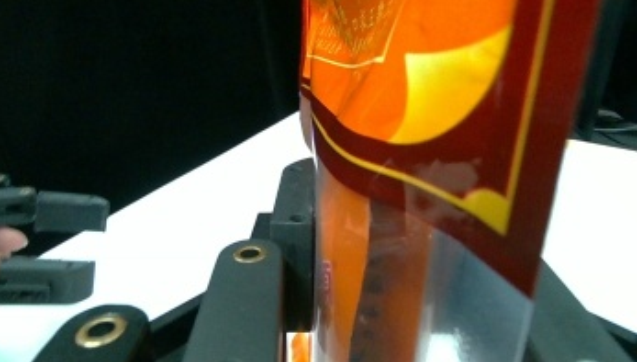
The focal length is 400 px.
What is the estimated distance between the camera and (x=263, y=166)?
46.6 centimetres

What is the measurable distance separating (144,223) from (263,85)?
106.5 centimetres

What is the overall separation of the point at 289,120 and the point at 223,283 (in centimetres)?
50.9

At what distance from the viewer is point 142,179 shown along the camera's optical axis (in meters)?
1.125

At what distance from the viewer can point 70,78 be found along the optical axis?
3.095ft

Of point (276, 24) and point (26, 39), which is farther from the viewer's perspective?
point (276, 24)

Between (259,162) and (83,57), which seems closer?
(259,162)

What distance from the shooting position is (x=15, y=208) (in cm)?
23.9

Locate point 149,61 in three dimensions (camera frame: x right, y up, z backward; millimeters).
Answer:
(-456, 323, -1077)

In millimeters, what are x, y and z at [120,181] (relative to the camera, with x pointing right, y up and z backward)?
(-535, 0, -1079)

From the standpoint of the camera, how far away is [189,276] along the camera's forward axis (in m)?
0.323

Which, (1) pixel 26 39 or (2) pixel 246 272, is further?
(1) pixel 26 39

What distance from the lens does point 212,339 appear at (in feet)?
0.197

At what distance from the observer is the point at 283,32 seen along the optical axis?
1.400 m

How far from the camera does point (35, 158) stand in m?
0.926

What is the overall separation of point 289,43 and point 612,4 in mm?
1070

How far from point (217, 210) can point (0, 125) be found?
766 mm

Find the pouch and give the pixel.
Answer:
[430, 142]
